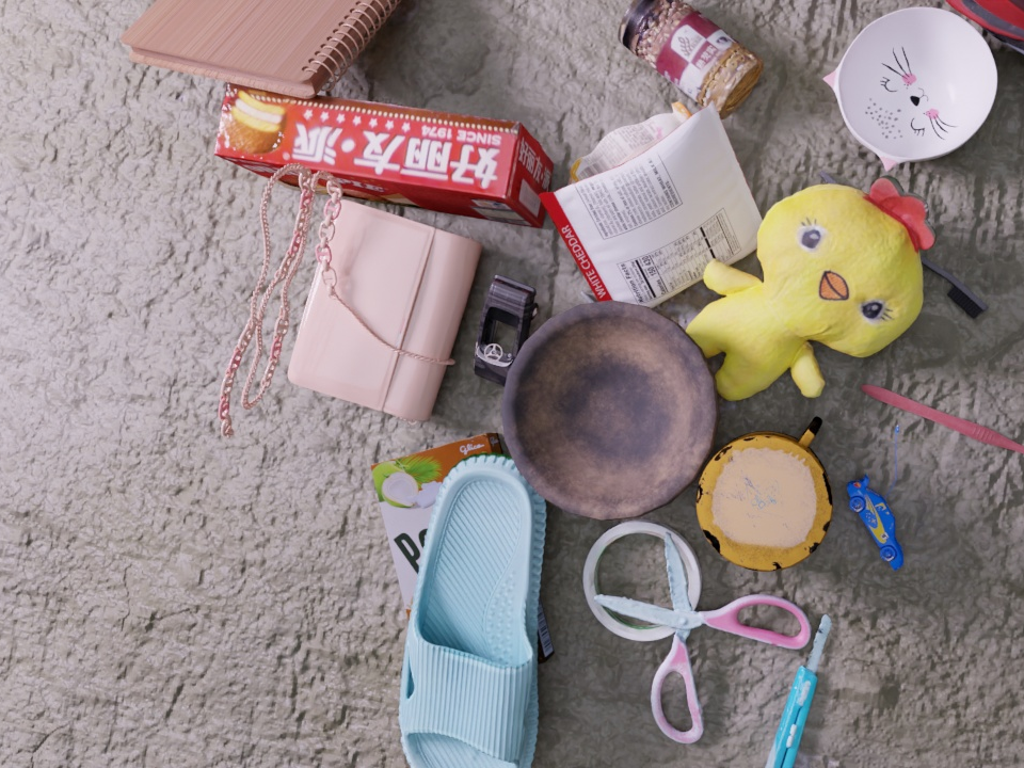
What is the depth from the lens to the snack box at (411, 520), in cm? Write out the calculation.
Edges: (484, 433), (541, 661)
Physical size parallel to the image plane ≈ 19.1 cm
Apparent size = √((541 − 484)² + (661 − 433)²) = 235 px
Focal length ≈ 980 px
Depth = focal length × physical size / apparent size = 980 × 19.1 / 235 = 79.7 cm
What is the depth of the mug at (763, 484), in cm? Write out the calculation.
Edges: (763, 432), (763, 571)
Physical size parallel to the image plane ≈ 10.3 cm
Apparent size = 571 − 432 = 139 px
Depth = focal length × physical size / apparent size = 980 × 10.3 / 139 = 72.6 cm
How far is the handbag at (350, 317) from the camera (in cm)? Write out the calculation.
Edges: (287, 165), (228, 437)
Physical size parallel to the image plane ≈ 20.7 cm
Apparent size = √((287 − 228)² + (437 − 165)²) = 278 px
Depth = focal length × physical size / apparent size = 980 × 20.7 / 278 = 73.0 cm
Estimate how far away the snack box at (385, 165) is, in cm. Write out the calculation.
Edges: (219, 122), (552, 178)
Physical size parallel to the image plane ≈ 26.6 cm
Apparent size = √((552 − 219)² + (178 − 122)²) = 338 px
Depth = focal length × physical size / apparent size = 980 × 26.6 / 338 = 77.1 cm
